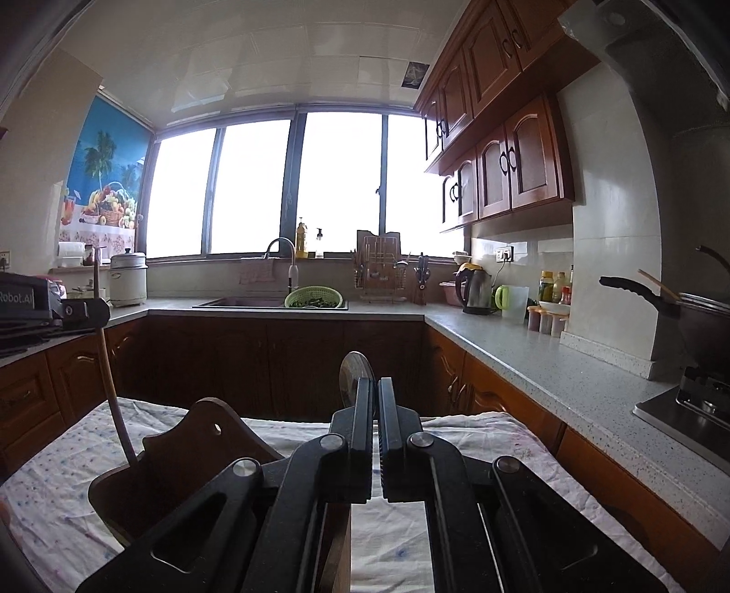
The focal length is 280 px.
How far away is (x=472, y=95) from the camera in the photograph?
0.913m

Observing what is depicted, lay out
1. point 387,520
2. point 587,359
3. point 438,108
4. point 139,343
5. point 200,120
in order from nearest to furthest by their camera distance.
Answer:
point 387,520 < point 587,359 < point 139,343 < point 438,108 < point 200,120

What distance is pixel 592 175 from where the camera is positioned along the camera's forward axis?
556 millimetres

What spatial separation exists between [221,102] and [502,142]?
6.546ft

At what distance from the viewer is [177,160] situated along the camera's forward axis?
1.674 meters

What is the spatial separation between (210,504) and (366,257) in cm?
159.1

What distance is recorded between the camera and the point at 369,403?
10.3 centimetres

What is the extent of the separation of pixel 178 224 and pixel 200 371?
1324 mm

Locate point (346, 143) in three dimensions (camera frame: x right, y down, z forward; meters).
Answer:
(-0.185, -1.271, 1.828)

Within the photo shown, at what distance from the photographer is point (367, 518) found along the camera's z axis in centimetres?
23.6

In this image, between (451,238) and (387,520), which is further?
(451,238)

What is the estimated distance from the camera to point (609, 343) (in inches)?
21.50

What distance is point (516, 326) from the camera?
101.4cm

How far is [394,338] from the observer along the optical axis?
1251 mm

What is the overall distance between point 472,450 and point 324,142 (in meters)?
2.137

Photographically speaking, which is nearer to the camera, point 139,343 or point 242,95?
point 139,343

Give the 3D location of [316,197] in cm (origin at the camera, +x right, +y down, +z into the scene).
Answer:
(-38.8, -82.6, 186.9)
